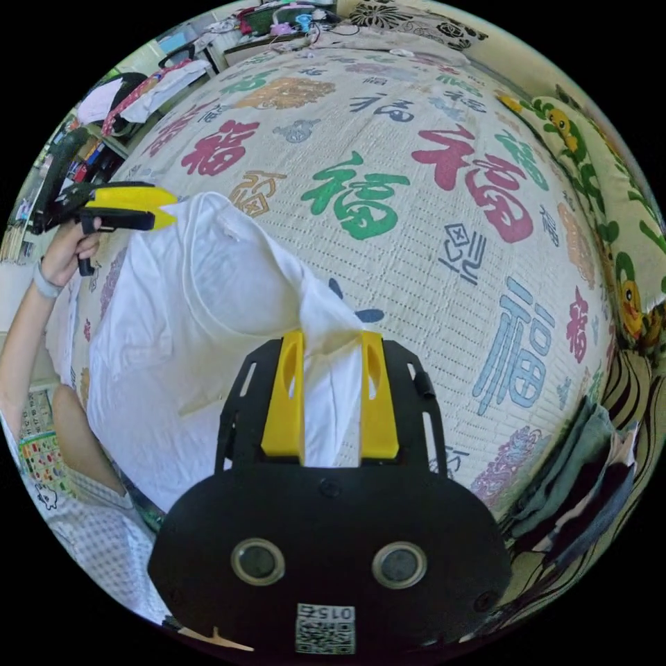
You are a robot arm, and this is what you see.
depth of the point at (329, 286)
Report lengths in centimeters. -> Approximately 18.3 centimeters.
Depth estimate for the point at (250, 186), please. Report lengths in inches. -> Approximately 7.5 inches.
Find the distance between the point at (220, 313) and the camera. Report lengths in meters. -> Approximately 0.195 meters.
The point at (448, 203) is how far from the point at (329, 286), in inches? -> Approximately 7.2 inches.
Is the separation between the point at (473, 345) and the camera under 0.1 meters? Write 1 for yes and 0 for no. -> 0
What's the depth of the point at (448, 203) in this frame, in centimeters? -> Approximately 17.7 centimeters.
